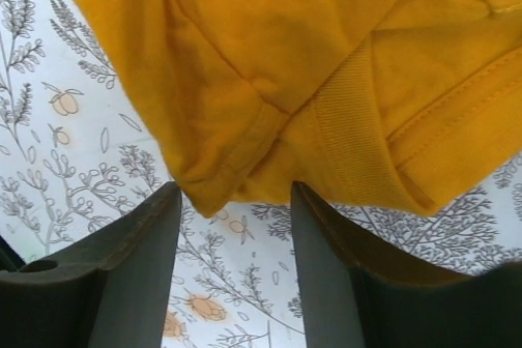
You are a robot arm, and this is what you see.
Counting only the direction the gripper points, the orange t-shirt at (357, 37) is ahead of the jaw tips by 1.2 centimetres.
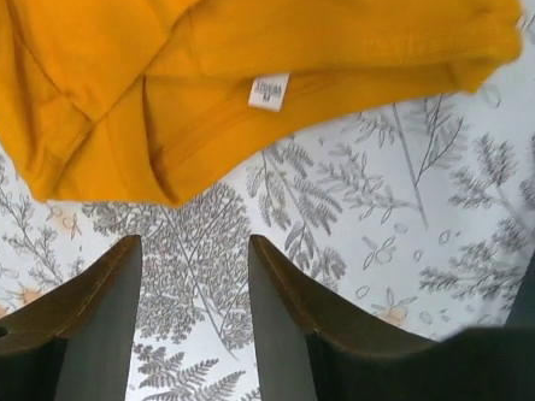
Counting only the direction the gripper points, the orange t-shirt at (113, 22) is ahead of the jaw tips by 9.4 centimetres.
